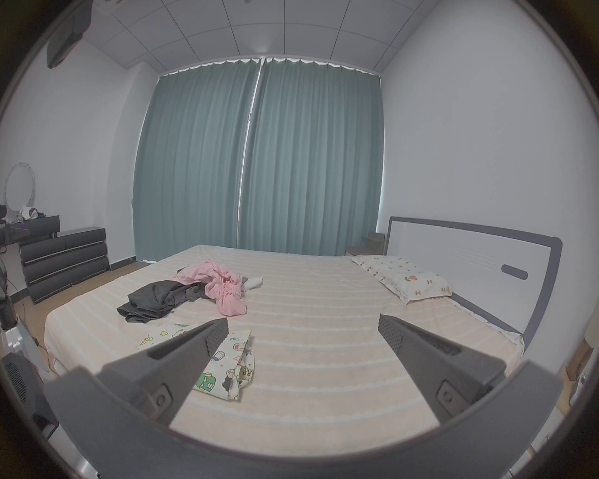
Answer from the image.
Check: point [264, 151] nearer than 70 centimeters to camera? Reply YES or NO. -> NO.
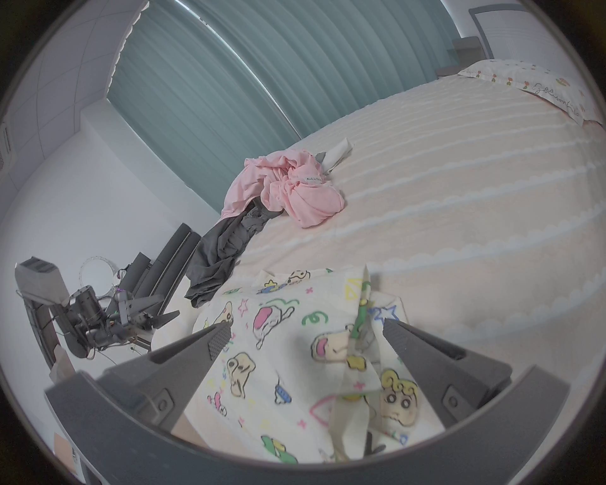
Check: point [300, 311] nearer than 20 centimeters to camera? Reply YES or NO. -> YES.
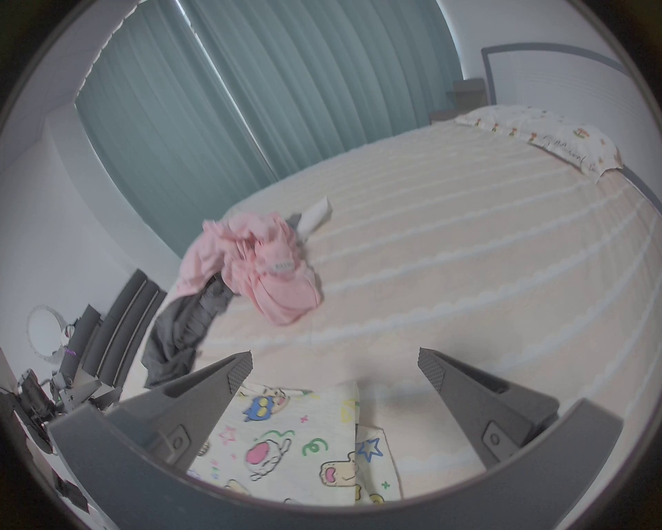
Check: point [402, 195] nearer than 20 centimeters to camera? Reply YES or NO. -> NO.
